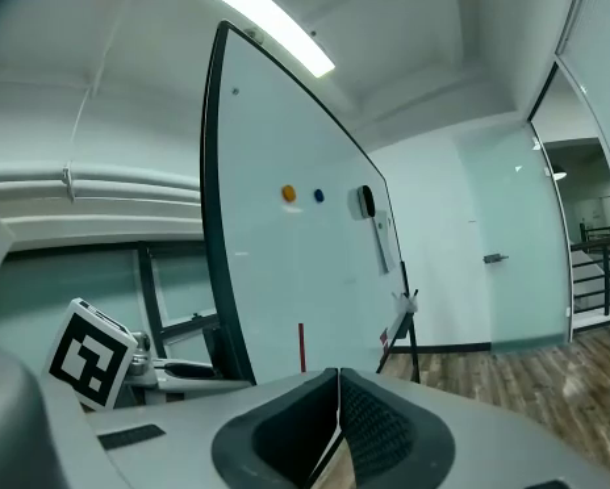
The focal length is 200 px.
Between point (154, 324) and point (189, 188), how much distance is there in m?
1.338

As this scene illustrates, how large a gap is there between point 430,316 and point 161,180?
9.266 feet

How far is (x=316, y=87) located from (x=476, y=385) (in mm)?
3548

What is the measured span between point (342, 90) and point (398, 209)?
65.01 inches

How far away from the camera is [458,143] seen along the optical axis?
1.619m

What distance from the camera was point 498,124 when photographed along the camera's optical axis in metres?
1.319

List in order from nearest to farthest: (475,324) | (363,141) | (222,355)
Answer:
(222,355) < (475,324) < (363,141)

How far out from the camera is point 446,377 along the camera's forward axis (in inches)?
50.25

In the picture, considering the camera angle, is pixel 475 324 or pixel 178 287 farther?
pixel 178 287

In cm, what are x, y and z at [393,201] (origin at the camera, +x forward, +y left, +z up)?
(211.5, -99.3, 50.9)

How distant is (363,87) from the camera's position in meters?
2.268

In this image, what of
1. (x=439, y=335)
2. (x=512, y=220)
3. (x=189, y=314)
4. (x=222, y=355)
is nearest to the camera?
(x=222, y=355)

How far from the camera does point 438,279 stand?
70.06 inches

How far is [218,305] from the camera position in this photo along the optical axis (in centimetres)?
21.0

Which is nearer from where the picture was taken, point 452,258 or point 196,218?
point 452,258

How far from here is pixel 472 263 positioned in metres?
1.546

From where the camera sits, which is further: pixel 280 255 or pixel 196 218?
pixel 196 218

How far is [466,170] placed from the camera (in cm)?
158.0

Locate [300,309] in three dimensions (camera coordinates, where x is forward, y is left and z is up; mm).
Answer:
(291, 9, -98)

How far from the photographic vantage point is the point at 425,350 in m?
1.836

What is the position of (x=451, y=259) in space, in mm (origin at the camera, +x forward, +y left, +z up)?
(1691, -1487, -120)

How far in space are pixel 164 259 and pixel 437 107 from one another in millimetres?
3485

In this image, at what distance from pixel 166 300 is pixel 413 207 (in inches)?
110.58
